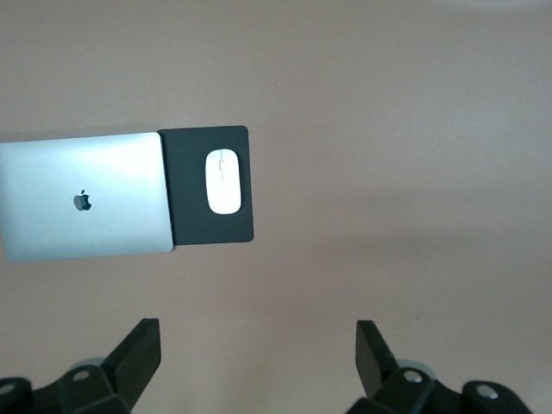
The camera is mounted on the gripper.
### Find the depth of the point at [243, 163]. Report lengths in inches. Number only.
23.3

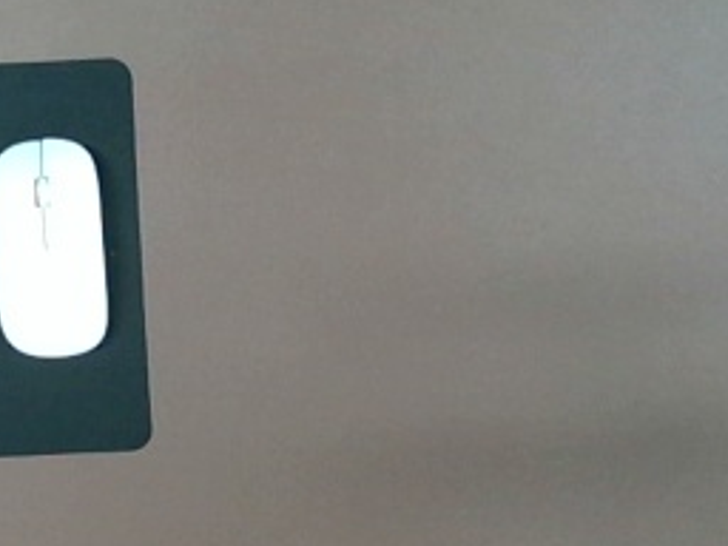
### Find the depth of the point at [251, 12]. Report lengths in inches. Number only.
22.7

